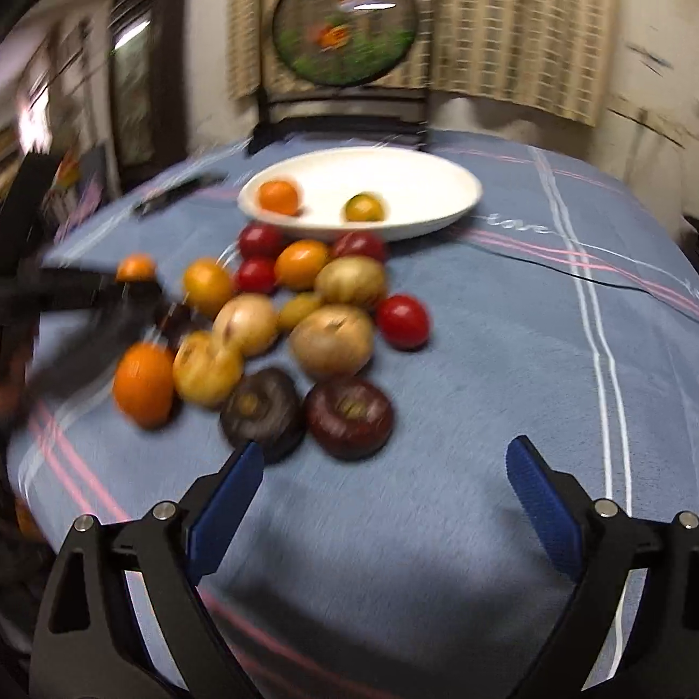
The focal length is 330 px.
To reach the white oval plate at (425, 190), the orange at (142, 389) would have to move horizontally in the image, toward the right.
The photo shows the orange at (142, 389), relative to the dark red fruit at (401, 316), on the left.
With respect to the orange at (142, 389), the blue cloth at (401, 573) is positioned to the right in the frame.
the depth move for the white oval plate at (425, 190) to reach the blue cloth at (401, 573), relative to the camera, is closer
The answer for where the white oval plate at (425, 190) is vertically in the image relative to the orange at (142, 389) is up.
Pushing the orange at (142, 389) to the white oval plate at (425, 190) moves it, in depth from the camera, farther
